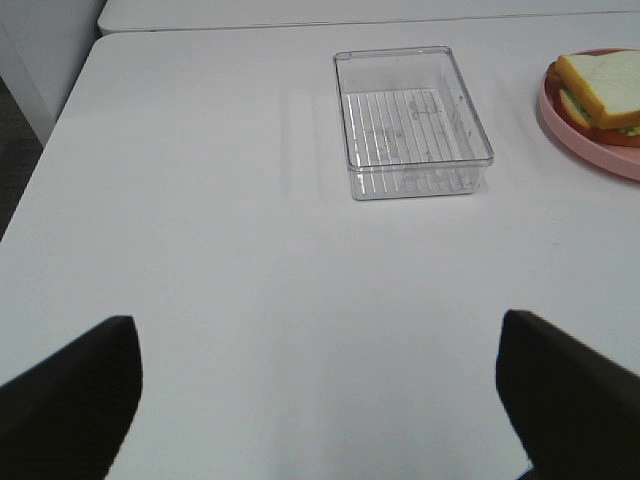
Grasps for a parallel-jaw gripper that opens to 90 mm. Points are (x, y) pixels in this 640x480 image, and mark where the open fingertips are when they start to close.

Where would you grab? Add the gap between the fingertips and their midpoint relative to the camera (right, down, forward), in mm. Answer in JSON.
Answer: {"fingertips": [[430, 108], [495, 134]], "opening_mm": 73, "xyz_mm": [151, -102, 518]}

